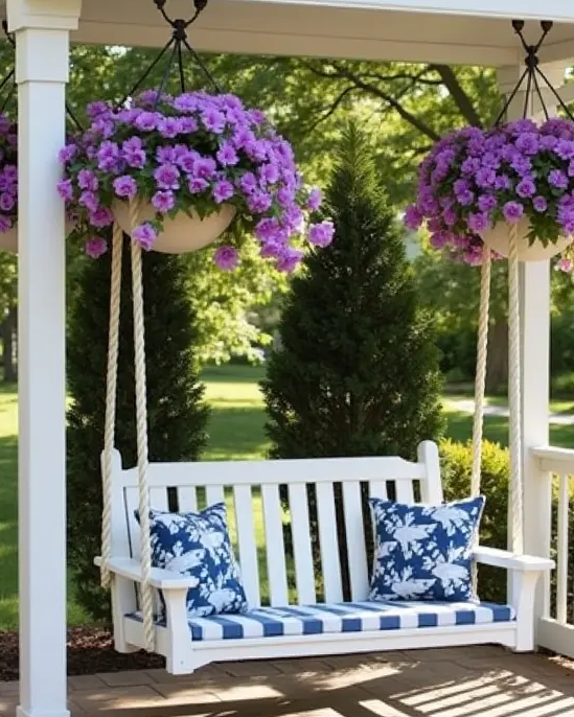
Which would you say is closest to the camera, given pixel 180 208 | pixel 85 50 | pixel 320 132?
pixel 180 208

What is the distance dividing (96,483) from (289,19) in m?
2.13

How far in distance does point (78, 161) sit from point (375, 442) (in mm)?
2458

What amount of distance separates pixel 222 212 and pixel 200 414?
2.09m

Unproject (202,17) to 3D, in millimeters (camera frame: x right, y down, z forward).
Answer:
(-322, -1299, 5759)

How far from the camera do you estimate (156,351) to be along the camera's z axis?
6.61 meters

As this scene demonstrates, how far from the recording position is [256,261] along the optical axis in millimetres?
13592

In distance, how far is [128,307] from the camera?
257 inches

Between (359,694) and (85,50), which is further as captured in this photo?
(85,50)

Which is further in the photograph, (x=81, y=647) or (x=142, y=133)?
(x=81, y=647)

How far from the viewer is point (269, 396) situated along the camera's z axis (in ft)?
22.8

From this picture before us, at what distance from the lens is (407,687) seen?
19.2 ft

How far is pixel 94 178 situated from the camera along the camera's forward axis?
454cm

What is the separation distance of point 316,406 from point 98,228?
2.10 meters

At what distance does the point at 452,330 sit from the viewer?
2773 centimetres

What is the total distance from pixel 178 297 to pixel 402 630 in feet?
7.09

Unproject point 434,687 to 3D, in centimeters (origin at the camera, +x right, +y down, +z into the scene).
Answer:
(57, 127, 584)

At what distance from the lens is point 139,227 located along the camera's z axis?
4.58 m

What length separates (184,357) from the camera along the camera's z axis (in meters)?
6.69

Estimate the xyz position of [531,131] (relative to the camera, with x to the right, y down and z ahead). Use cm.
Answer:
(90, -83, 554)

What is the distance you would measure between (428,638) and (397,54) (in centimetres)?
244

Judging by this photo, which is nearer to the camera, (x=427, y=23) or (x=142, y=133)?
(x=142, y=133)

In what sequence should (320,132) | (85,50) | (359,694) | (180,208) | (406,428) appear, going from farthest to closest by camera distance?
(320,132), (85,50), (406,428), (359,694), (180,208)
